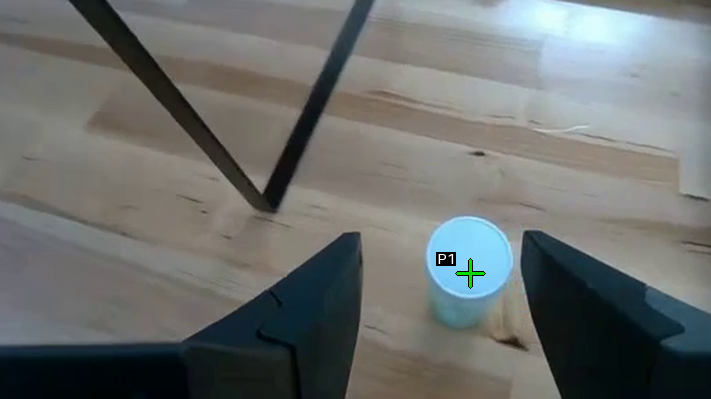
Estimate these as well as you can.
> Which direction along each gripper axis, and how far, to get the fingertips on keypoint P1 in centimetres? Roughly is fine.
Right by 1 centimetre, then down by 2 centimetres, then forward by 2 centimetres.
